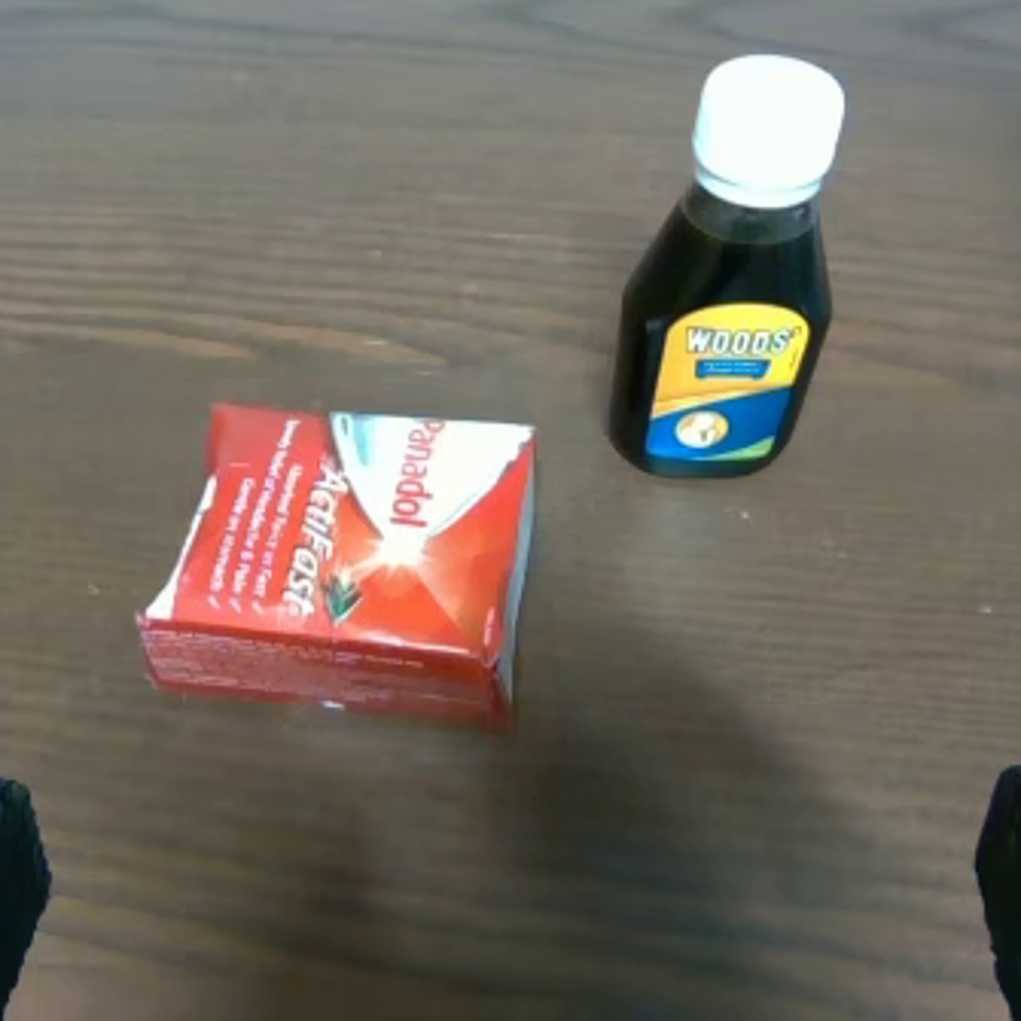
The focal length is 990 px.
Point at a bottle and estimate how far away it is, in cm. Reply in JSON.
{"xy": [726, 306], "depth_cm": 23.5}
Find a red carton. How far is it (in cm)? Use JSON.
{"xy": [339, 598], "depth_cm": 21.9}
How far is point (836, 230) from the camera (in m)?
0.361
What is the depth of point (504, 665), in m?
0.224
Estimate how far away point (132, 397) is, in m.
0.307
